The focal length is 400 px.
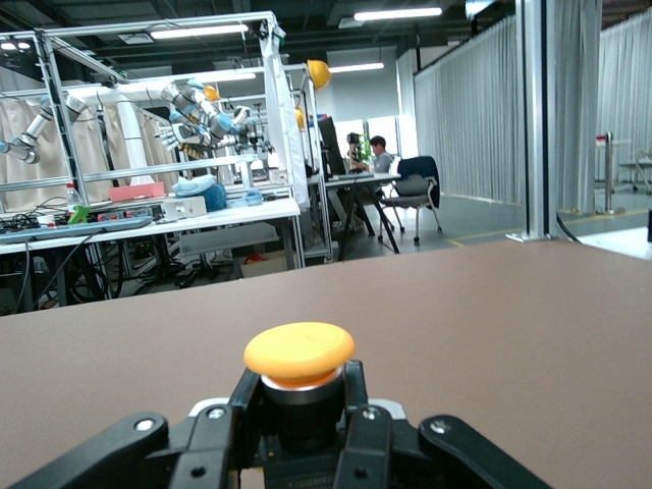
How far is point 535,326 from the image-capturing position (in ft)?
1.170

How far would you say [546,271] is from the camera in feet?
1.611

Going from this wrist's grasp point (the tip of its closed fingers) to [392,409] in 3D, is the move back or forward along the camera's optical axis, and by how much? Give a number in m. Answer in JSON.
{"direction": "back", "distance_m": 0.031}

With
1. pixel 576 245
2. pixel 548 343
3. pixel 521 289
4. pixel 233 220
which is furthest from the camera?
pixel 233 220

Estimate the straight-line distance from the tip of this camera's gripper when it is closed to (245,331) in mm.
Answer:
273

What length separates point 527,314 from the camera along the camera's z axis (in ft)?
1.259

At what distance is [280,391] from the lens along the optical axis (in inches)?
4.62

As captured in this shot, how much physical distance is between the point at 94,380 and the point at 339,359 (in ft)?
1.084

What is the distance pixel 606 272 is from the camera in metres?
0.464

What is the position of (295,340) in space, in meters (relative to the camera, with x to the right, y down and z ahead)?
(-0.011, 0.030, 0.129)

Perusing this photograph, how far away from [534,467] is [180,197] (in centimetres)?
205.3

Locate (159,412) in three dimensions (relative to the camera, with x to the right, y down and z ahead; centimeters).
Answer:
(-12.8, 12.4, 29.7)

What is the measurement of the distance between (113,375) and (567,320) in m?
0.423

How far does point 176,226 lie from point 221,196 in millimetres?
526

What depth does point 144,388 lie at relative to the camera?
0.333 m

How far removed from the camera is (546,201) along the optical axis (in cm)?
63.3

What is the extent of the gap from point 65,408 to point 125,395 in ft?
0.153

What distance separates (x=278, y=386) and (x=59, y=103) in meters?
2.588

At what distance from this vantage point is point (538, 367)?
29.6 centimetres

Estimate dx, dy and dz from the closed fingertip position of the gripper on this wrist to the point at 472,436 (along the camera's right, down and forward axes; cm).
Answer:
(4.9, -1.2, -5.9)

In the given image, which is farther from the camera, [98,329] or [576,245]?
[576,245]

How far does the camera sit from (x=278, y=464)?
116 mm

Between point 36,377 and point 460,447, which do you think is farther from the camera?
point 36,377

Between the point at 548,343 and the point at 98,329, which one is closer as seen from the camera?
the point at 548,343

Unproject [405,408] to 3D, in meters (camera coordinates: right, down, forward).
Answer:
(0.052, 0.109, 0.268)

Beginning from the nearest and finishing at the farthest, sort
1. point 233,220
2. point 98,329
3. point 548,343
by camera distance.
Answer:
point 548,343, point 98,329, point 233,220

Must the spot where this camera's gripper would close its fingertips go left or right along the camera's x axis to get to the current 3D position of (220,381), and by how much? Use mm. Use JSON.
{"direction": "left", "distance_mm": 80}
